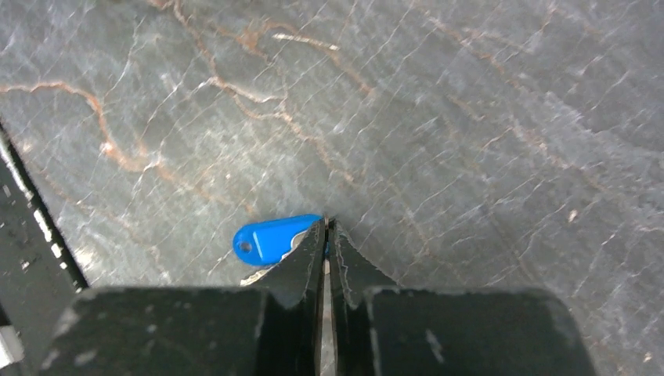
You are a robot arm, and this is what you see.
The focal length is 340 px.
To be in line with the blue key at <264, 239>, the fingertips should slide 3 cm left.
